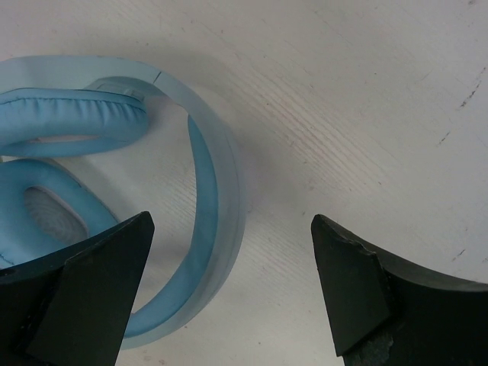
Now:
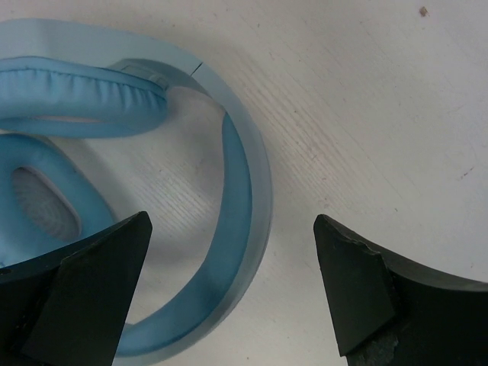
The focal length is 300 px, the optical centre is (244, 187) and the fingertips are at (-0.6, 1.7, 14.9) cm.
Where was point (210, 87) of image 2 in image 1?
[170, 92]
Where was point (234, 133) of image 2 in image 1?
[197, 132]
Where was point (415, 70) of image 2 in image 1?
[376, 48]
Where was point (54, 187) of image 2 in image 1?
[62, 201]
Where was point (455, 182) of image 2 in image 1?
[434, 148]
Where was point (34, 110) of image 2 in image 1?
[29, 133]
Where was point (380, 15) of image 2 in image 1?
[333, 4]
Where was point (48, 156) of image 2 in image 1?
[54, 175]
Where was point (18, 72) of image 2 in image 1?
[12, 102]
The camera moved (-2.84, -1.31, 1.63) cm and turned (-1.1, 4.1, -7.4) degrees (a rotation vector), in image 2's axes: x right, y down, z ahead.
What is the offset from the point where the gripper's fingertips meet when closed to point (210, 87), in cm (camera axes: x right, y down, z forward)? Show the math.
Same point in image 1: (170, 92)
Lens distortion: small
Corrected for the turn = (170, 92) rotated by (1.1, -4.1, 7.4) degrees = (160, 73)
Shift in x = 160 - 210 = -50 px
Pixels from centre = 160 - 244 = -84 px
Depth = (focal length × move right - pixels from centre × move ahead) / shift = (300 × (-2.84) - (-84) × 1.63) / (-50) = (-852 - (-136.92)) / (-50) = -715.08 / (-50) = 14.3 cm
Right of the camera = (x - centre x) × depth / focal length = (210 - 244) × 14.3 / 300 = -1.6 cm
Down from the camera = (y - centre y) × depth / focal length = (87 - 187) × 14.3 / 300 = -4.8 cm
From the fingertips = (right, down, depth) - fingertips = (-1.6, -4.8, 14.3) - (-0.6, 1.7, 14.9) = (-1.0, -6.5, -0.6) cm
Between the fingers? no
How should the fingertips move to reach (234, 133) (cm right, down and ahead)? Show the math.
Same point in image 1: (197, 132)
Lens distortion: small
Corrected for the turn = (197, 132) rotated by (1.1, -4.1, 7.4) degrees = (183, 118)
Shift in x = 183 - 234 = -51 px
Pixels from centre = 183 - 244 = -61 px
Depth = (focal length × move right - pixels from centre × move ahead) / shift = (300 × (-2.84) - (-61) × 1.63) / (-51) = (-852 - (-99.43)) / (-51) = -752.57 / (-51) = 14.8 cm
Right of the camera = (x - centre x) × depth / focal length = (234 - 244) × 14.8 / 300 = -0.5 cm
Down from the camera = (y - centre y) × depth / focal length = (133 - 187) × 14.8 / 300 = -2.7 cm
From the fingertips = (right, down, depth) - fingertips = (-0.5, -2.7, 14.8) - (-0.6, 1.7, 14.9) = (0.1, -4.4, -0.1) cm
Between the fingers? no
